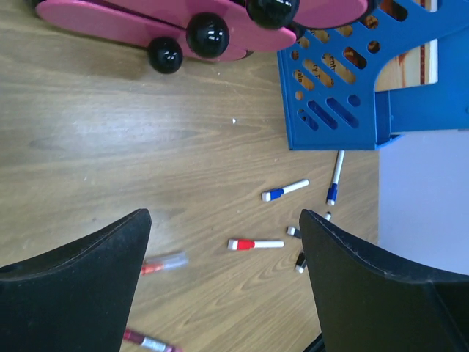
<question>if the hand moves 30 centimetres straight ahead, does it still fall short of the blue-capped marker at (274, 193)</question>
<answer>Nope.</answer>
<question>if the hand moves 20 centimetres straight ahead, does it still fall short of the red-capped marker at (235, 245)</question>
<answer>Nope.</answer>
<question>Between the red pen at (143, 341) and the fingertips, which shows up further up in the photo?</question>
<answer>The fingertips.</answer>
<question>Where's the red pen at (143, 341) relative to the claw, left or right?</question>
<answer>left</answer>
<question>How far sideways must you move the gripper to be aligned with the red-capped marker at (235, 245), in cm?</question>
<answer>0.5 right</answer>
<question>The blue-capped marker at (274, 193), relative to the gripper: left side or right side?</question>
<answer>right</answer>
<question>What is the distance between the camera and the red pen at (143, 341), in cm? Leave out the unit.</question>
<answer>27.8</answer>
